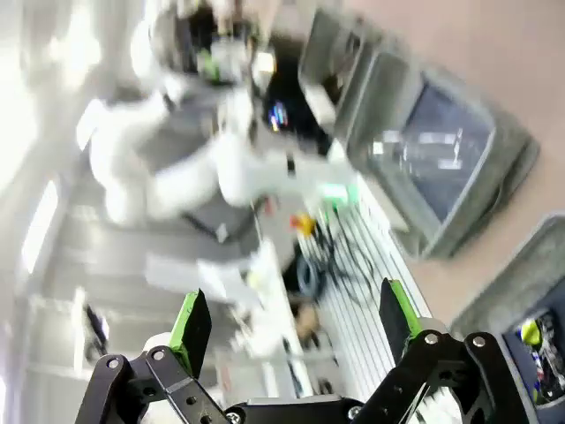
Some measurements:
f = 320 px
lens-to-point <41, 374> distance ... 205 cm
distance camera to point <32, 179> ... 239 cm
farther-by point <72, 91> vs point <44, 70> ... 81 cm
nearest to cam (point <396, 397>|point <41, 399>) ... point <396, 397>
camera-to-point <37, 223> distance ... 255 cm
